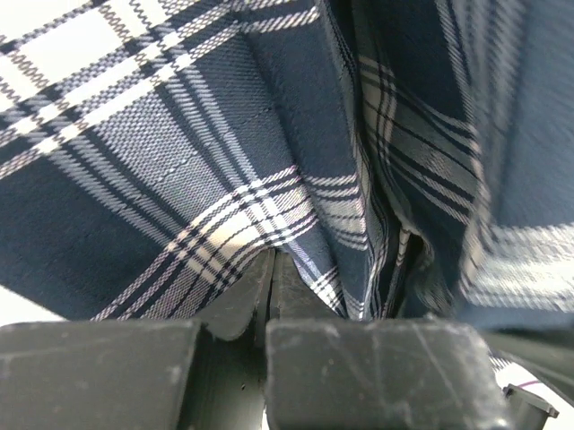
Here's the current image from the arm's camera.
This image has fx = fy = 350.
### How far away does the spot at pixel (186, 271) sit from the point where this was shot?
Its depth is about 12.4 cm.

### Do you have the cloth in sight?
yep

